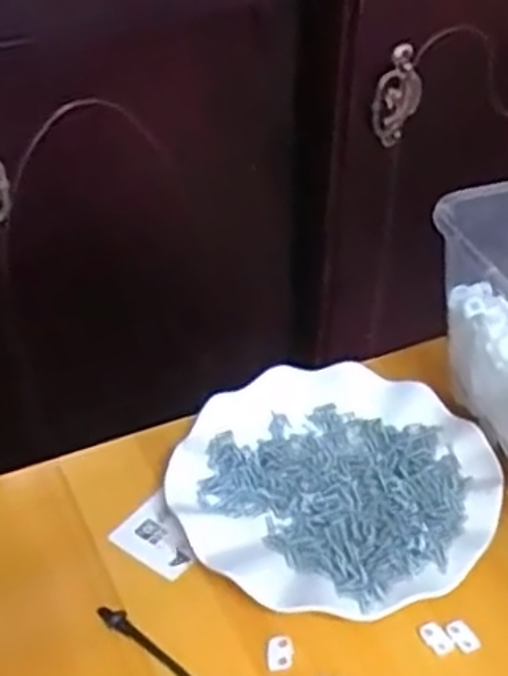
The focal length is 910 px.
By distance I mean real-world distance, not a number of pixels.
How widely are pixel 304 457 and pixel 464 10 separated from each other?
44.1 centimetres

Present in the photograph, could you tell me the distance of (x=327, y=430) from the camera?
1.866ft

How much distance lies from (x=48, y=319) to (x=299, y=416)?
12.69 inches

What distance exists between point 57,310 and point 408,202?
1.098 feet

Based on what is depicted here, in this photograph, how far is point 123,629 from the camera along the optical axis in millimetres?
464

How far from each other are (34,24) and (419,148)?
34.7 centimetres

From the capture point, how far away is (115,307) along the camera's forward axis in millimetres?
842

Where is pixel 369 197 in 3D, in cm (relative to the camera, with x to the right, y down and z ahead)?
(10.9, -13.1, 86.1)

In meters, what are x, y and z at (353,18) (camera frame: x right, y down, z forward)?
(0.082, -0.258, 0.754)

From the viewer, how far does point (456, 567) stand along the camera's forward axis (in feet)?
1.557

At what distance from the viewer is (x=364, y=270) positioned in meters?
0.890

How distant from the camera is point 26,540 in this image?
0.493 meters

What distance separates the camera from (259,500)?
0.522 m

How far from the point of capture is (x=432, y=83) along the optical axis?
0.801m

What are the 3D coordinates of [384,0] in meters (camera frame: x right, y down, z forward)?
(0.107, -0.270, 0.746)

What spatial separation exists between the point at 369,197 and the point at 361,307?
10.8 centimetres

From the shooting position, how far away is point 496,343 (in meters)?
0.506
